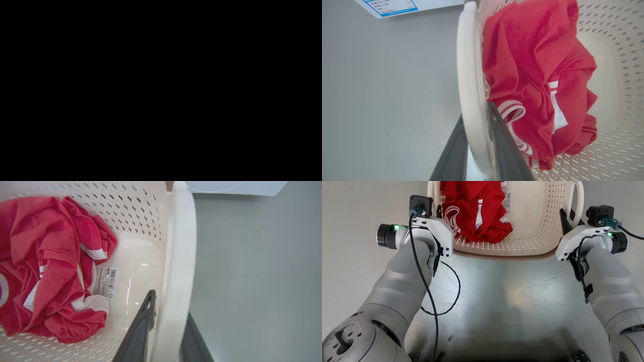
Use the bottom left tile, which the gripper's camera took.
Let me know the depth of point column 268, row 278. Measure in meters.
0.181 m
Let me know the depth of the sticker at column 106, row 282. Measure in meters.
0.206 m
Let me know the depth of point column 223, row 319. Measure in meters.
0.185 m
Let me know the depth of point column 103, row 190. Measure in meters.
0.133 m
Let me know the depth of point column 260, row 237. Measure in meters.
0.189 m
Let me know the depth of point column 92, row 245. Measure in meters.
0.180 m
